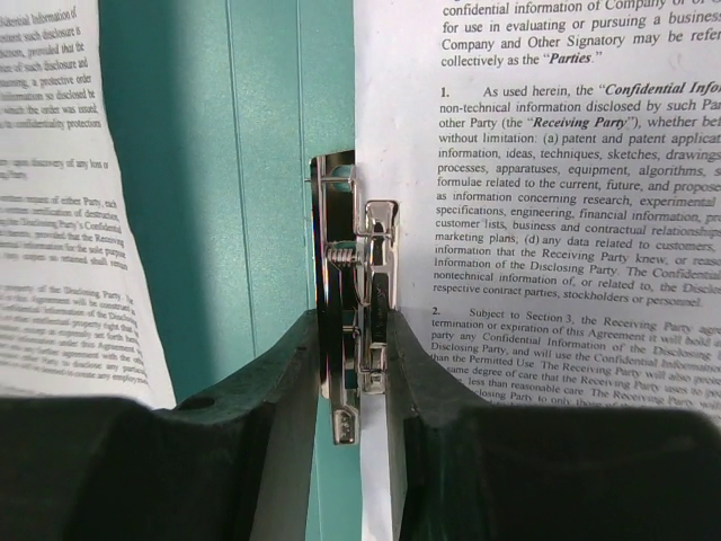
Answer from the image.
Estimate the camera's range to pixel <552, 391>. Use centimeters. Looks like 14.6 centimeters.
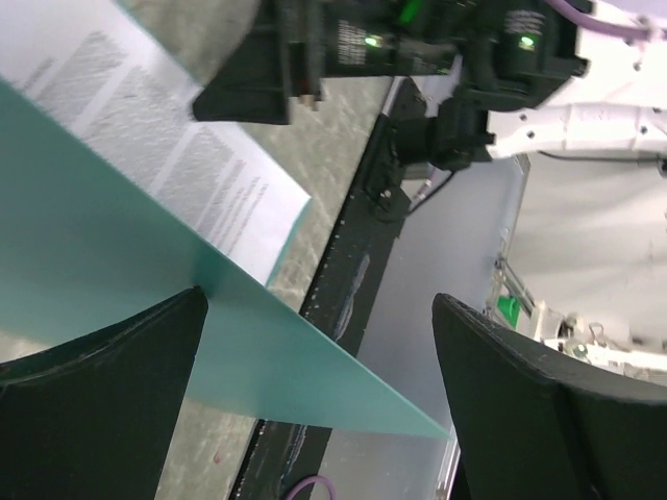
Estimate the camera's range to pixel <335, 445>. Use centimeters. Looks like 54.1 centimeters.
